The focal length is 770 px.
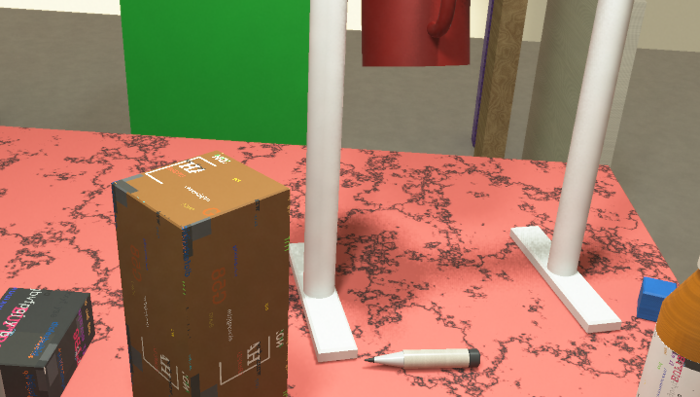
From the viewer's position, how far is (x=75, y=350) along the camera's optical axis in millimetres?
558

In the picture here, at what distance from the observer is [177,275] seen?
1.288ft

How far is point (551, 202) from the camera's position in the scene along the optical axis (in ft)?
2.75

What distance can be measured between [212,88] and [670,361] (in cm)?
114.1

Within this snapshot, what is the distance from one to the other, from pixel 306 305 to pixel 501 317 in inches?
6.40

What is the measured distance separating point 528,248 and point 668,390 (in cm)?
26.5

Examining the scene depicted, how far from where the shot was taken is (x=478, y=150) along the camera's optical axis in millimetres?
2228

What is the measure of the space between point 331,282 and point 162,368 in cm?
21.6

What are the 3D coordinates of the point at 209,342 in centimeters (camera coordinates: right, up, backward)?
(-7.6, -7.8, -41.8)

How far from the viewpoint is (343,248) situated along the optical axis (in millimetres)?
731

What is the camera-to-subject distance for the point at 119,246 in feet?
1.42

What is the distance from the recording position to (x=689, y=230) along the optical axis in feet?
8.55

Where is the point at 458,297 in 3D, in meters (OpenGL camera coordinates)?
(0.094, -0.085, -0.667)

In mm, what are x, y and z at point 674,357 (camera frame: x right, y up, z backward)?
(195, -96, -463)

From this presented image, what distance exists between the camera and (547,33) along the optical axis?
2088mm

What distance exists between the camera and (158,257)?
401mm
